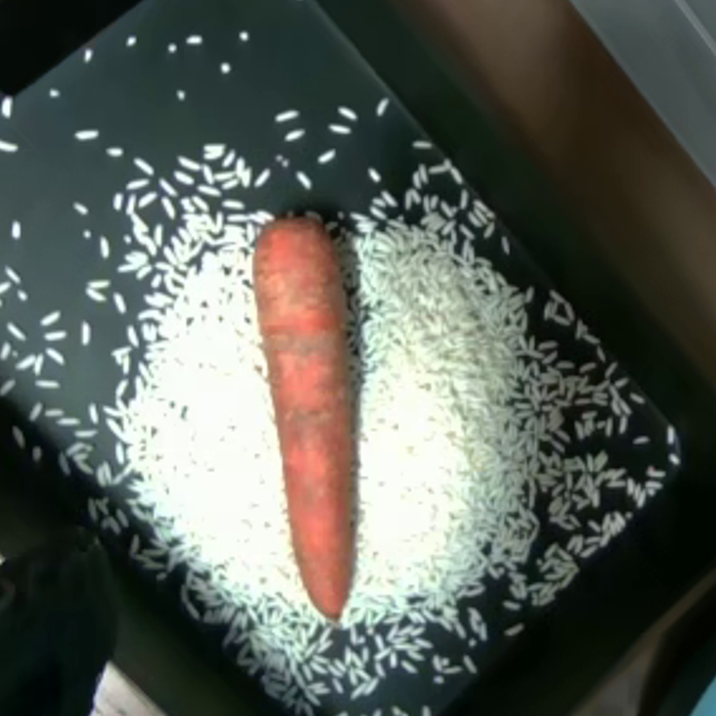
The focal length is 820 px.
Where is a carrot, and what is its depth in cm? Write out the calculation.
Location: (296, 265)
Edges: (291, 218), (335, 618)
Apparent size = sqrt((335 - 291)^2 + (618 - 218)^2) = 402 px
Physical size ≈ 13.1 cm
Distance from the camera = focal length * physical size / apparent size = 820 * 13.1 / 402 = 26.7 cm
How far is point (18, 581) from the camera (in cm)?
8.0
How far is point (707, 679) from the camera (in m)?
0.30
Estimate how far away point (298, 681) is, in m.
0.28
